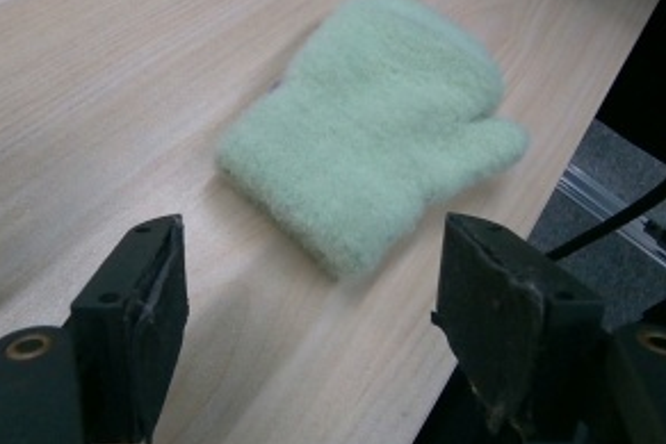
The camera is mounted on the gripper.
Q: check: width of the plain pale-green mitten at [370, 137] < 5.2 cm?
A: no
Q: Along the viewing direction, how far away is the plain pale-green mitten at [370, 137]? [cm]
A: 15.2
